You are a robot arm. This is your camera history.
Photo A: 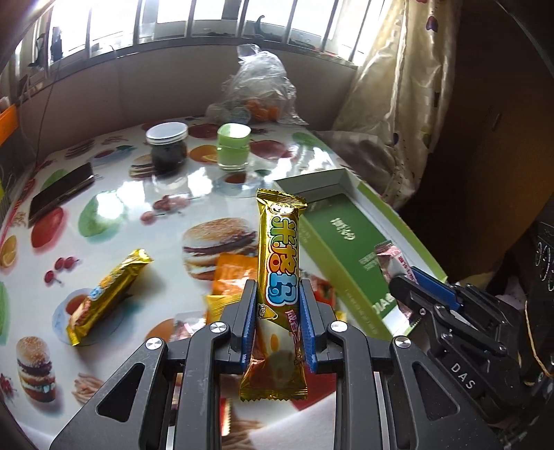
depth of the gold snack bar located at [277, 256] Approximately 11.8 cm.
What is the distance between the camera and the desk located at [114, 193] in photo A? Approximately 25.6 cm.
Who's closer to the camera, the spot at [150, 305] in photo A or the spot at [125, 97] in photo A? The spot at [150, 305] in photo A.
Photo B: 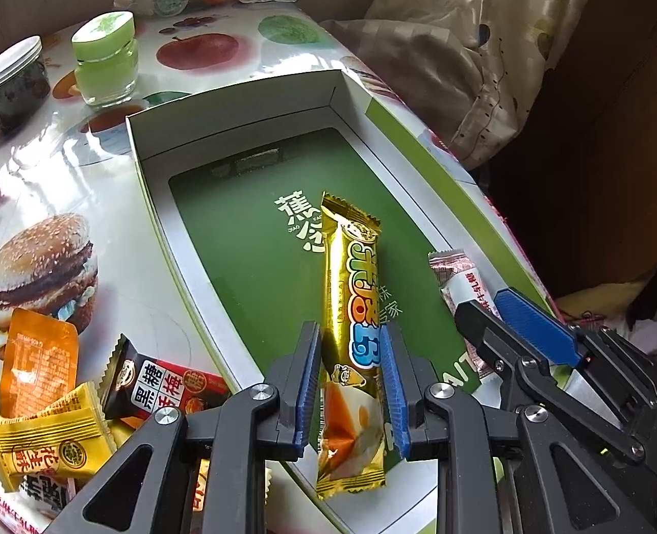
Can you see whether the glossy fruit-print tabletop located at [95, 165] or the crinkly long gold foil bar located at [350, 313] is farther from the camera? The glossy fruit-print tabletop.
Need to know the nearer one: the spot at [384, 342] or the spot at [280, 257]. The spot at [384, 342].
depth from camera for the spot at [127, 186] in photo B Approximately 15.4 cm.
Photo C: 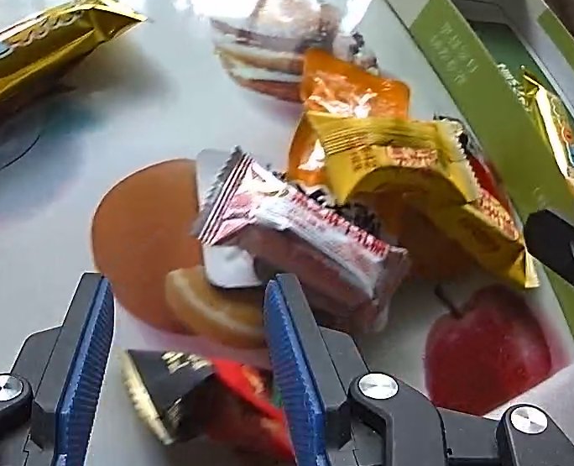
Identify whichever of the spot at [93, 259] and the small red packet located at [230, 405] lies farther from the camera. The spot at [93, 259].
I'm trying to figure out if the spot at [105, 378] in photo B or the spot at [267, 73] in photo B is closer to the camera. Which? The spot at [105, 378] in photo B.
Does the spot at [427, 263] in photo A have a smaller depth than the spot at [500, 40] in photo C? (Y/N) Y.
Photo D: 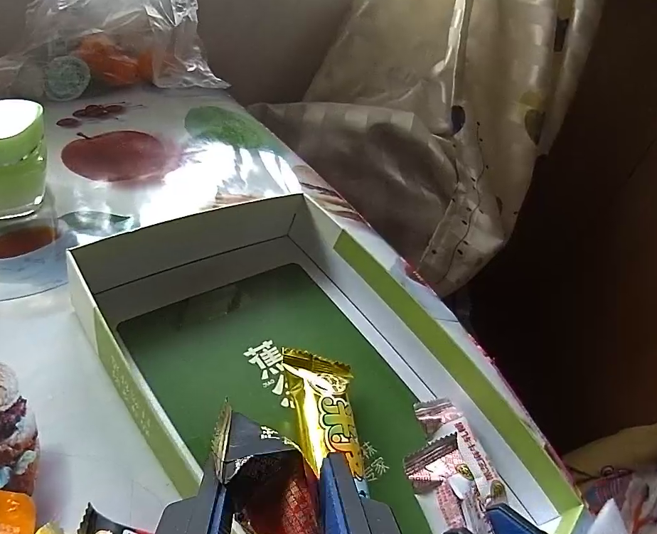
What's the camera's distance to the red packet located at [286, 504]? Approximately 9.7 cm.
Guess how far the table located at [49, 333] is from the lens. Approximately 17.7 cm.
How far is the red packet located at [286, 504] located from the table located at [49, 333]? Approximately 15.1 cm.
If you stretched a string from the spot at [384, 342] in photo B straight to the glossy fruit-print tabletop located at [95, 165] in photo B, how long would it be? Approximately 20.0 cm.
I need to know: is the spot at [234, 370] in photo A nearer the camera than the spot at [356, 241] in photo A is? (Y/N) Y.
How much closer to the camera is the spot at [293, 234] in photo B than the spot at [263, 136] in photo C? 4.6 cm.
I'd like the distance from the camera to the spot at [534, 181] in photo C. Approximately 24.5 cm.
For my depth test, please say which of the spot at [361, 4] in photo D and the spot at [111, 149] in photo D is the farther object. The spot at [361, 4] in photo D.
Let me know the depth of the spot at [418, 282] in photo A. Approximately 14.4 cm.
